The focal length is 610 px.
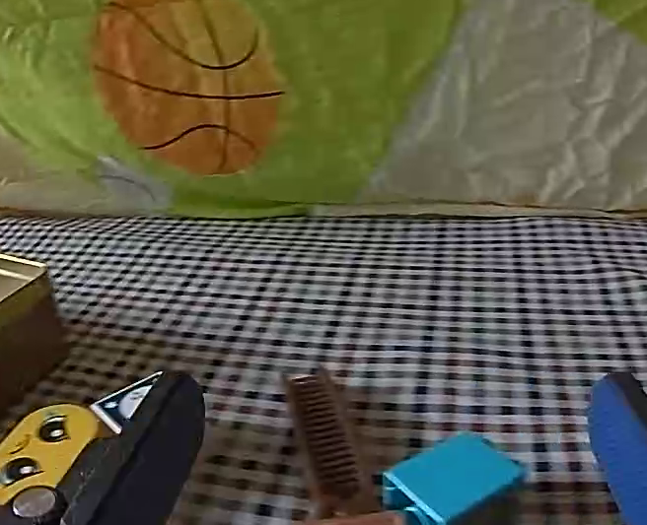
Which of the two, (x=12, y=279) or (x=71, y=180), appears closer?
(x=12, y=279)

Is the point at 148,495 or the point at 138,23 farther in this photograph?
the point at 138,23

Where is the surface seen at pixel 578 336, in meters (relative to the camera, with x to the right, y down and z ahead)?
(0.140, 0.043, 0.314)

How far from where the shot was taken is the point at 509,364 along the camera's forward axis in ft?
0.97

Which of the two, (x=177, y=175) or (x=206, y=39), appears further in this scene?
(x=177, y=175)

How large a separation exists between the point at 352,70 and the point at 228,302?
186 millimetres

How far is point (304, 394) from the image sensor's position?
10.66 inches

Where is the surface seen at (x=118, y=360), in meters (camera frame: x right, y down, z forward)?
(-0.115, 0.056, 0.323)

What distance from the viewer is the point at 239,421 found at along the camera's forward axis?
0.898 ft

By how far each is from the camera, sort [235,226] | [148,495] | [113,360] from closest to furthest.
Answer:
[148,495]
[113,360]
[235,226]

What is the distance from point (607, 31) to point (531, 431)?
305mm

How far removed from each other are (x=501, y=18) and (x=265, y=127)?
19.1 cm

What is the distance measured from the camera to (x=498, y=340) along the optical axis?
1.049 ft

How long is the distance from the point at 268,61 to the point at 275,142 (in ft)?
0.20

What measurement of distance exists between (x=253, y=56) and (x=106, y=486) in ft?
1.27

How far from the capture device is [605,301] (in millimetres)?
342

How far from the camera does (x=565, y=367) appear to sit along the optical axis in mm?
289

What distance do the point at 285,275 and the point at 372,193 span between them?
0.343 ft

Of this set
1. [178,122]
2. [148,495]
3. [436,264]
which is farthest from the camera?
[178,122]

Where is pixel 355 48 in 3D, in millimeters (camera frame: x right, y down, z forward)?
(21, -152, 414)

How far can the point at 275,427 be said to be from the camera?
0.27 metres

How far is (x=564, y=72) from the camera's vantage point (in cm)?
40.4

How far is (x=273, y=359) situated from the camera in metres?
0.32
